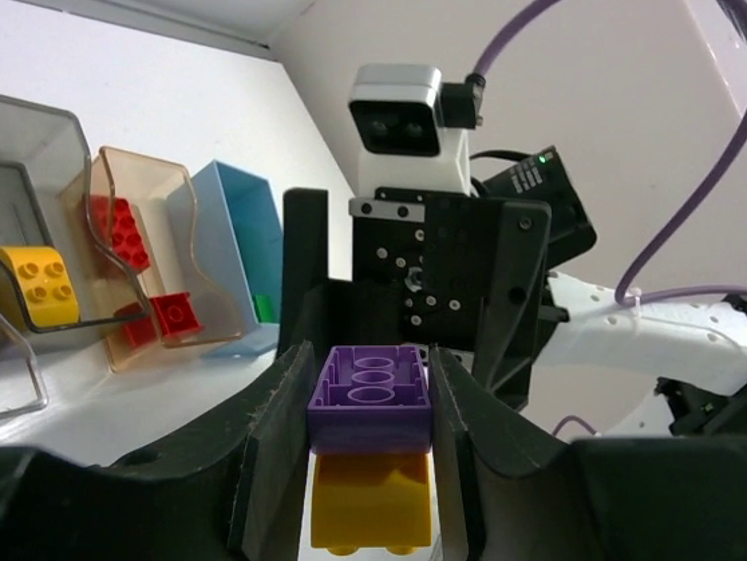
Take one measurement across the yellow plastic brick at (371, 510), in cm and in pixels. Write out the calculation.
Physical size ≈ 2.3 cm
Edge pixels: (371, 456), (372, 547)
Size in the image = √((372 − 371)² + (547 − 456)²) = 91 px
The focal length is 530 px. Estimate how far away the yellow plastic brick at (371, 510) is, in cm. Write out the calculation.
Distance = focal length × physical size ÷ size in the image = 530 × 2.3 ÷ 91 = 13.4 cm
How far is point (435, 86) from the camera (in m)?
0.23
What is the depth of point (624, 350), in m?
0.40
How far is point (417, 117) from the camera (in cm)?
23.9
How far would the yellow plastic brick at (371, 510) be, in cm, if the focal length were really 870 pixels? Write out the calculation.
Distance = focal length × physical size ÷ size in the image = 870 × 2.3 ÷ 91 = 22.0 cm
